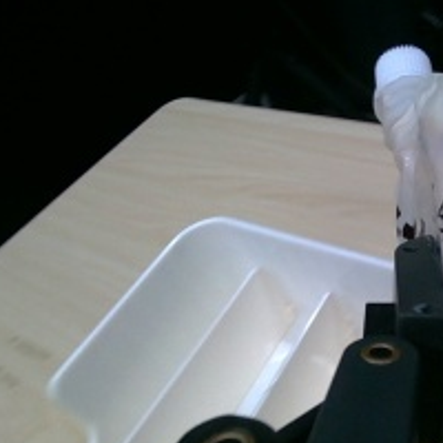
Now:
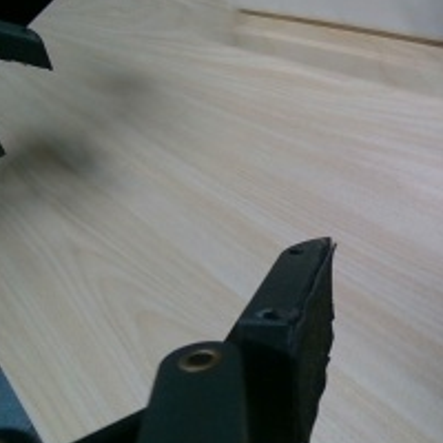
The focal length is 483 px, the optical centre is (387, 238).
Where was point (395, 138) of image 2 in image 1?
out of view
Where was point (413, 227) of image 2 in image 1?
out of view
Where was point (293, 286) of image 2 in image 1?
on the gripper
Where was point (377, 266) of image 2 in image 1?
out of view
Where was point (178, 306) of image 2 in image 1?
out of view
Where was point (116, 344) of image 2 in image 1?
out of view
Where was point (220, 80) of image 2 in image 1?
out of view
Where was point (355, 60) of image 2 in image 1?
out of view
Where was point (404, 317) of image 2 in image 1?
out of view
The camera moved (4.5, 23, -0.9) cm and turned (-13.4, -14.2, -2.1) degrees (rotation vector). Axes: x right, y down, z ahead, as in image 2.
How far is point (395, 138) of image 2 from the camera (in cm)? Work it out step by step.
In image 1: out of view, so can't triangulate
Estimated depth ~ 22.7 cm
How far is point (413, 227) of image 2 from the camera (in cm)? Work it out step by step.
In image 1: out of view, so can't triangulate
Estimated depth ~ 19.9 cm
